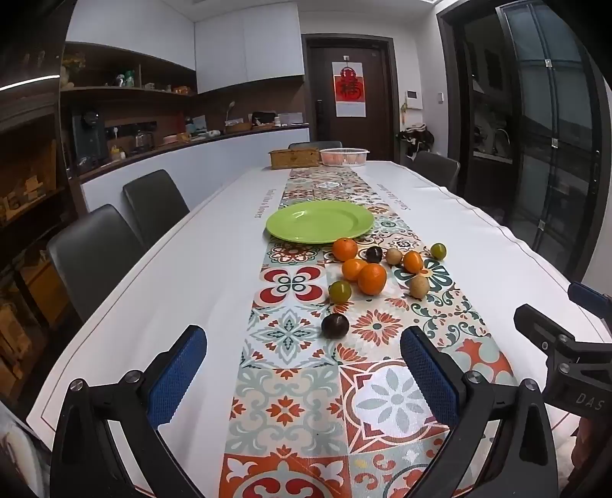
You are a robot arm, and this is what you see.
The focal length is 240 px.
1. How far is the point at <467, 194> beyond the point at <170, 407> as seen from the camera?
66.9 in
2. Not the pixel distance, the real one: how far is the point at <170, 407> from the point at <164, 215>?
47.3 in
3. What distance is the point at <164, 215> from the camera at?
40.6 in
4. Say the depth of the point at <240, 100>.
75.9 in
5. What's the distance to the point at <306, 301> from the camera position?
11.6 in
6. Estimate the camera's range to the point at <444, 251>.
13.2 in
